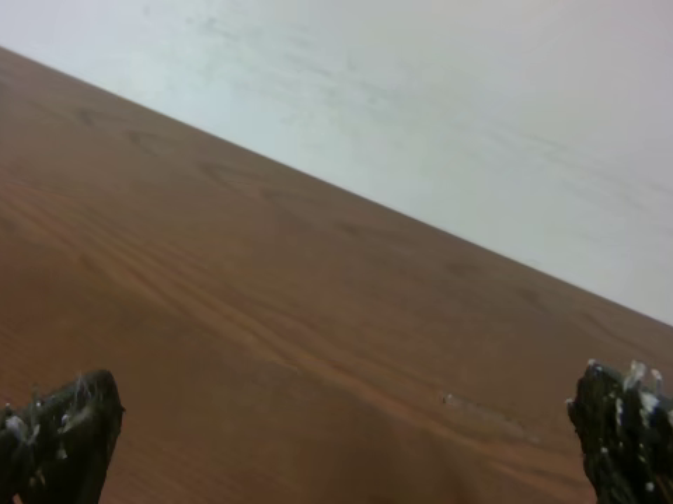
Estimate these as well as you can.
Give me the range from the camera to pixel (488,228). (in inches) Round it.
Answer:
24 in
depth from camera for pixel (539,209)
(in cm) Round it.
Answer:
57 cm
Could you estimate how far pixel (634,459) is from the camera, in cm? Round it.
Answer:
8 cm
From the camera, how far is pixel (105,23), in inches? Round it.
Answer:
26 in
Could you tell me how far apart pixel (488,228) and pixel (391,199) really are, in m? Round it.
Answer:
0.14 m
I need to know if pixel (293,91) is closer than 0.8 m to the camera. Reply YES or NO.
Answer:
YES
